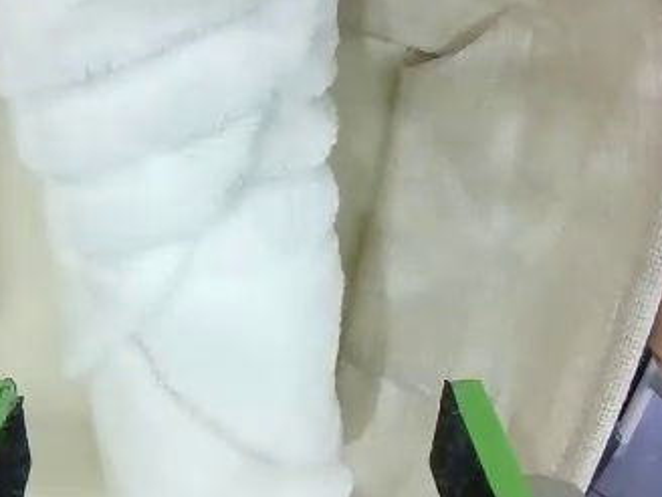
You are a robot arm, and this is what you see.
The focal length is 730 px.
<question>Estimate the distance that separates the surface at (87, 360) and the surface at (269, 382).</question>
<answer>46 mm.</answer>
<question>Checking: how far is the surface at (497, 57) from my camera right now?</question>
<answer>214 mm.</answer>
<question>Checking: how far is the surface at (269, 382) from my camera right now?</question>
<answer>180 mm.</answer>
<question>is the surface at (87, 360) more distant from the lens than the surface at (489, 463)</question>
<answer>Yep.</answer>
<question>Find the distance between the surface at (479, 451) and the camera.</question>
<answer>124 mm.</answer>
<question>Not the pixel distance, the real one: how far is the surface at (479, 451) from the surface at (263, 370)?</question>
<answer>69 mm.</answer>
<question>In the actual world, the surface at (489, 463) is how far from the surface at (497, 57)?</question>
<answer>134 mm.</answer>
